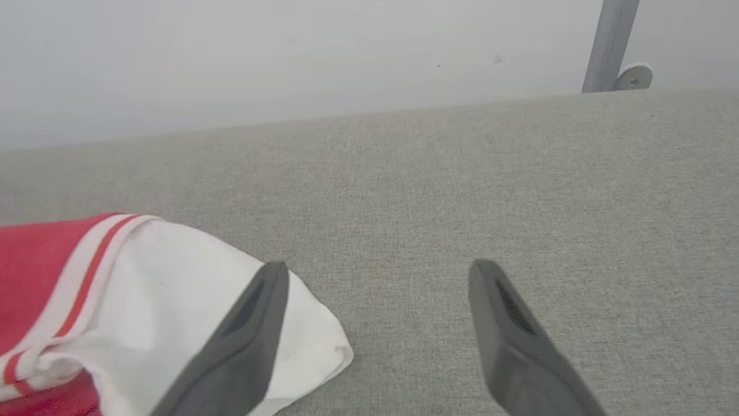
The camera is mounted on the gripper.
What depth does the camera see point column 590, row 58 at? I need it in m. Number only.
0.518
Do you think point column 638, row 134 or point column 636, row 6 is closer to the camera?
point column 638, row 134
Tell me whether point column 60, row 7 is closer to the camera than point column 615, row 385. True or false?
false
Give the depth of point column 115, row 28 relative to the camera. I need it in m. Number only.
0.466
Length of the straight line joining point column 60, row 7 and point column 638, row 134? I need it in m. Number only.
0.555
